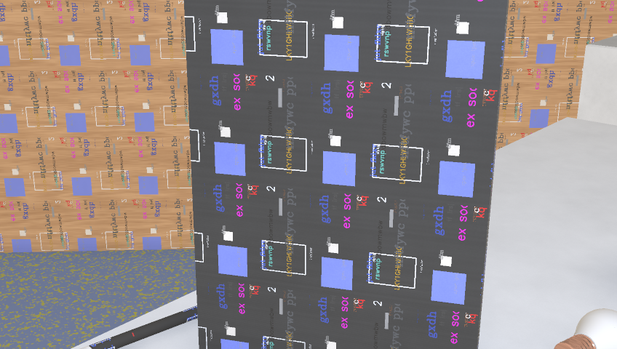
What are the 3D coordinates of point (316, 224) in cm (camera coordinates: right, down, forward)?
(0.4, 2.6, 40.1)

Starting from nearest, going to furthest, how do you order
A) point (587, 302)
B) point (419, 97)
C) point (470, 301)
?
point (419, 97) → point (470, 301) → point (587, 302)

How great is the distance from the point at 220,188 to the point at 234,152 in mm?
22

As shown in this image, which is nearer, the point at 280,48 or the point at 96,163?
the point at 280,48

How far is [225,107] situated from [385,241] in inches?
4.18

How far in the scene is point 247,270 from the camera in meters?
0.42

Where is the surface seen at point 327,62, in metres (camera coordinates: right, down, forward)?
(0.009, -0.054, 0.373)

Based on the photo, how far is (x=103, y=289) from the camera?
8.268 ft

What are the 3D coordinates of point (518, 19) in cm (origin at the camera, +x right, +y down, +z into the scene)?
(71.5, -52.7, 263.7)

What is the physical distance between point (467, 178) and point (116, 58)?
93.15 inches

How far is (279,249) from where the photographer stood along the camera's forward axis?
1.348 ft

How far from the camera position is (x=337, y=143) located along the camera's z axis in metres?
0.38

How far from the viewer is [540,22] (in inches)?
104.13

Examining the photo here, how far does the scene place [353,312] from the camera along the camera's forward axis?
0.41 meters

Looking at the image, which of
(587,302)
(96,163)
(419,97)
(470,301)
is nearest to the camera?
(419,97)

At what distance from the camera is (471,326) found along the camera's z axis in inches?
15.60

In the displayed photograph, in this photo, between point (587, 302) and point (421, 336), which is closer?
point (421, 336)

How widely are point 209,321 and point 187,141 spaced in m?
2.30

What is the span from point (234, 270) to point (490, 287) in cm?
20.6

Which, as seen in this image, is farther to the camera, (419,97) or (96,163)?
(96,163)

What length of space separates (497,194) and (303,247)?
0.36 metres

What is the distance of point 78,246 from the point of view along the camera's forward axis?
9.184 ft

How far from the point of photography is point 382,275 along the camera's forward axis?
0.40 meters
